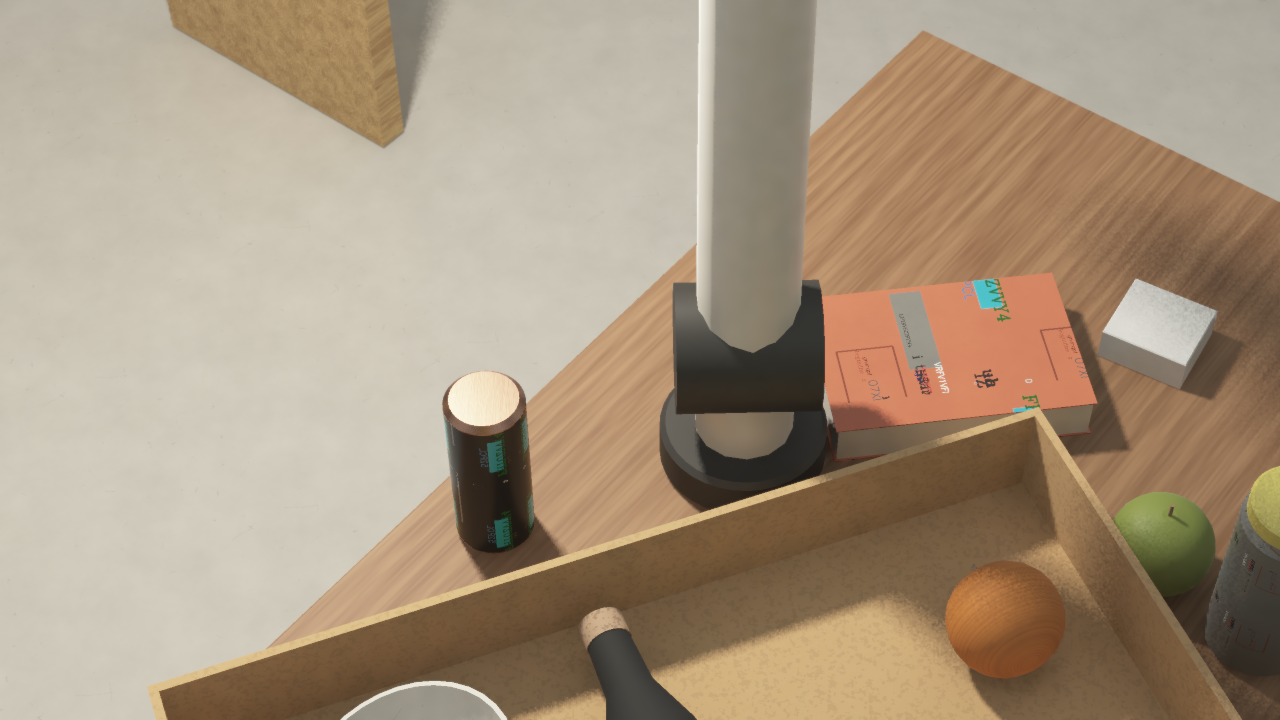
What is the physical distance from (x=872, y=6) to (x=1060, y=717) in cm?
159.5

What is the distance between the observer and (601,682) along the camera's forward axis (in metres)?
1.372

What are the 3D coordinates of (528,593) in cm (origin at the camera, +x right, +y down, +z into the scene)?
(-7.0, 14.7, 139.2)

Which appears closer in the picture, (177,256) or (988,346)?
(988,346)

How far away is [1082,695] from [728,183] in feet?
1.312

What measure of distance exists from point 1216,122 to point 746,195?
1520mm

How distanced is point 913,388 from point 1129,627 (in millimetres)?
229

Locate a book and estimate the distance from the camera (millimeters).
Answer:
[948,363], 1544 millimeters

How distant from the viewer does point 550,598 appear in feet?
4.611

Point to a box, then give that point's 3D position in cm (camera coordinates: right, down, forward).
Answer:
[1157,333], at (36.8, -1.9, 156.9)

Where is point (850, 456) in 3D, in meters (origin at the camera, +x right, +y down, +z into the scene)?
(0.146, 0.067, 1.530)

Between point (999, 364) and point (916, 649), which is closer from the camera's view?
point (916, 649)

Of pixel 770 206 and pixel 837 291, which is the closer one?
pixel 770 206

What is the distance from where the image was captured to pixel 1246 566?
52.84 inches

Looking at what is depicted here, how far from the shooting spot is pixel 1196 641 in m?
1.431

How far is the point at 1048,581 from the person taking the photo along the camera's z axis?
138.4 centimetres

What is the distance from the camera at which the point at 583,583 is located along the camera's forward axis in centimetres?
140.7

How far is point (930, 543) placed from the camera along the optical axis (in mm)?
1480

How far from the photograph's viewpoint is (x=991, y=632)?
4.465ft
